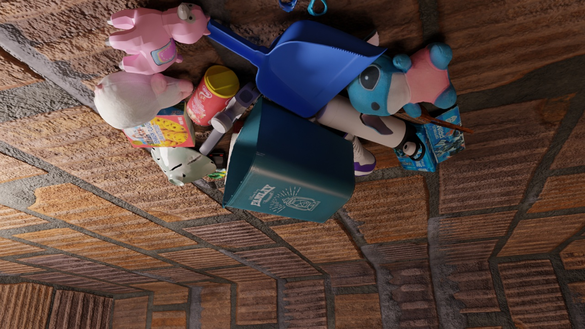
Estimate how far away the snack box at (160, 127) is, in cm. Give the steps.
Endpoints: (122, 130), (194, 130)
Actual size ≈ 15.9 cm
Size in pixels = 194 - 122 = 72 px
Focal length ≈ 420 px
Depth = focal length · actual size / size in pixels = 420 · 15.9 / 72 = 92.8 cm
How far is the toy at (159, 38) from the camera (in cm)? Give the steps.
Endpoints: (107, 44), (210, 32)
Actual size ≈ 16.4 cm
Size in pixels = √((210 - 107)² + (44 - 32)²) = 104 px
Depth = focal length · actual size / size in pixels = 420 · 16.4 / 104 = 66.2 cm
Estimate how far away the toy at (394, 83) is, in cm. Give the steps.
Endpoints: (349, 99), (452, 56)
Actual size ≈ 20.1 cm
Size in pixels = √((452 - 349)² + (99 - 56)²) = 112 px
Depth = focal length · actual size / size in pixels = 420 · 20.1 / 112 = 75.4 cm
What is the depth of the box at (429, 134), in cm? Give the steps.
Endpoints: (394, 152), (461, 122)
Actual size ≈ 18.1 cm
Size in pixels = √((461 - 394)² + (152 - 122)²) = 73 px
Depth = focal length · actual size / size in pixels = 420 · 18.1 / 73 = 104.1 cm
